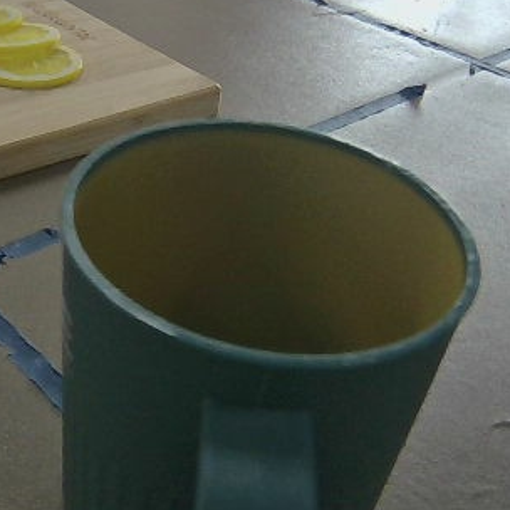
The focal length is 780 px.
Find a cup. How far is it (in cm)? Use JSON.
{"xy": [270, 286], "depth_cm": 20.3}
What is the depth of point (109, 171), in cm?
17.1
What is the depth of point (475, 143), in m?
0.415
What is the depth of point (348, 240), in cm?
18.8
